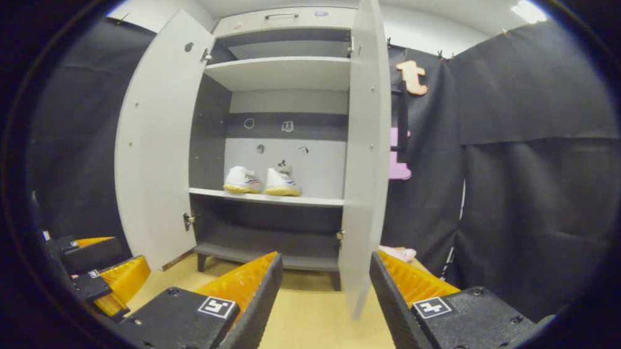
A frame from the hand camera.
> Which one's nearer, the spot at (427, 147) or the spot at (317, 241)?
the spot at (317, 241)
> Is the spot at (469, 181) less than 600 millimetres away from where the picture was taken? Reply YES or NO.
NO
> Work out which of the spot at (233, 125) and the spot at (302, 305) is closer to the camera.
the spot at (302, 305)
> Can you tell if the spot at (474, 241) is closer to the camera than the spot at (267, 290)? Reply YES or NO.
NO
